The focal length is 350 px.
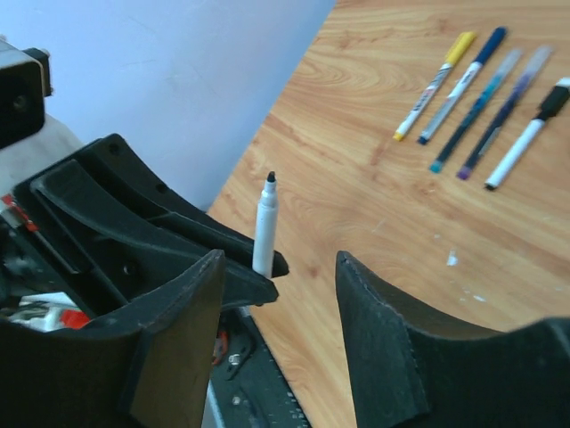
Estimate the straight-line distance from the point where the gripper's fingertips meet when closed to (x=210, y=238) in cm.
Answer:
4.3

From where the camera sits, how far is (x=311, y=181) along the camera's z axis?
0.515 m

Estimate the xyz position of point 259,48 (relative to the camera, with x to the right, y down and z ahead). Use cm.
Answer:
(-4.6, -32.5, 68.8)

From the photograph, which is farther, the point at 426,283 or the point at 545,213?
the point at 426,283

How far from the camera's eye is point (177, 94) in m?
0.663

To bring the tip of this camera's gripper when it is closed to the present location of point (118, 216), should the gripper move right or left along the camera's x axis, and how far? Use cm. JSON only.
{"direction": "left", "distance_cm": 7.3}

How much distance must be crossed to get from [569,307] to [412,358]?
260 mm

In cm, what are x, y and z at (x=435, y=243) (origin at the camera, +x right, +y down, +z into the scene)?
(14.9, 3.1, 33.8)

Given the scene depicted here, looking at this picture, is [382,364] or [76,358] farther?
[382,364]

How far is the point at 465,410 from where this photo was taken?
0.053m

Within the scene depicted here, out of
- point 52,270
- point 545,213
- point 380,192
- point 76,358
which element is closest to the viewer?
point 76,358

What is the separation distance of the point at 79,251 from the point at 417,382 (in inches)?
6.40

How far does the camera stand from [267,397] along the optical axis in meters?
0.421

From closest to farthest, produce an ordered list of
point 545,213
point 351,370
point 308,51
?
point 351,370 < point 545,213 < point 308,51

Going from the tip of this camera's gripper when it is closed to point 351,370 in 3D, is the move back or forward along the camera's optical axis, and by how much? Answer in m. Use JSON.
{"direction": "back", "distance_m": 0.030}

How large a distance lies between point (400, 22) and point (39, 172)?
50.6 cm

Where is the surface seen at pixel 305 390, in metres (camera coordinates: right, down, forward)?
(0.026, 0.200, 0.386)

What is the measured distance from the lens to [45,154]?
0.572 feet

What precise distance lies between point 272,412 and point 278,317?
0.110 m

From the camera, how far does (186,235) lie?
0.179 metres

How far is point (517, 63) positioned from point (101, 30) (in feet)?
1.970

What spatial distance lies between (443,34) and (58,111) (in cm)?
61.2

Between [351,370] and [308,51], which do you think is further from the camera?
[308,51]

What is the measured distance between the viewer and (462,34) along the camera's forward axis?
0.391m

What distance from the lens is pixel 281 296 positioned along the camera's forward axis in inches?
18.53

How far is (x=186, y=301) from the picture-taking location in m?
0.092

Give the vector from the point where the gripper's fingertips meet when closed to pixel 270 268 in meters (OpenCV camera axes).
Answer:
(0.000, 0.008, 0.021)
